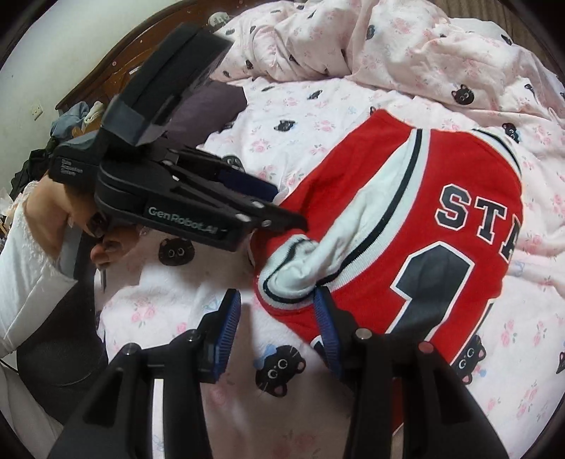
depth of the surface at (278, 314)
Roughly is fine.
roughly 0.12 m
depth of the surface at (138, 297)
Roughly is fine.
roughly 0.15 m
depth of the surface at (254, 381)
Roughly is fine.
roughly 0.10 m
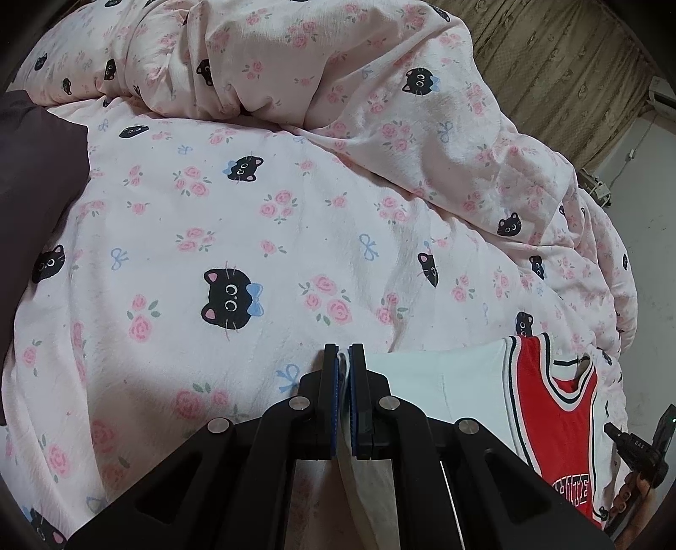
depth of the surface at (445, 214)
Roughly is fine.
roughly 0.21 m
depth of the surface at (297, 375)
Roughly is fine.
roughly 0.11 m
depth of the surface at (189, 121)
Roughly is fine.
roughly 0.19 m
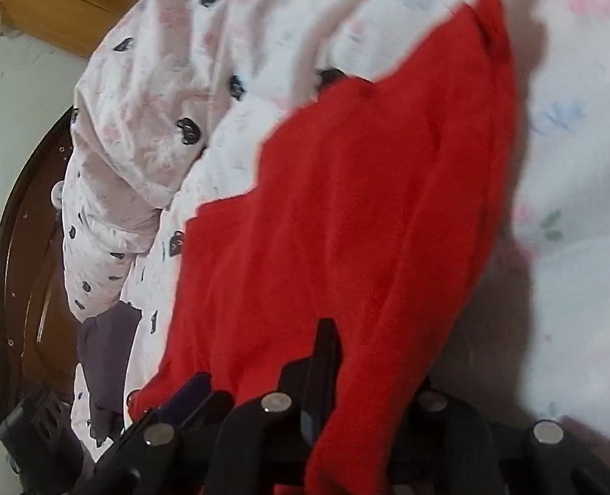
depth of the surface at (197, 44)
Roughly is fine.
roughly 0.29 m
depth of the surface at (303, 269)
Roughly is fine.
roughly 0.14 m
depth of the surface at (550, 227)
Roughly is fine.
roughly 0.08 m
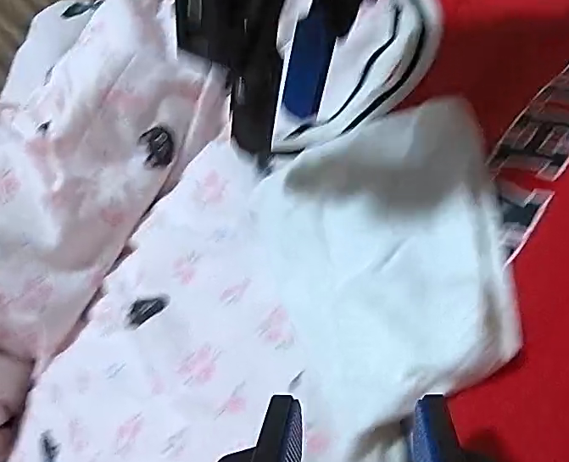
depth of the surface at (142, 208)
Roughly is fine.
roughly 0.37 m
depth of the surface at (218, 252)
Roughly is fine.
roughly 0.31 m
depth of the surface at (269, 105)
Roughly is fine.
roughly 0.19 m
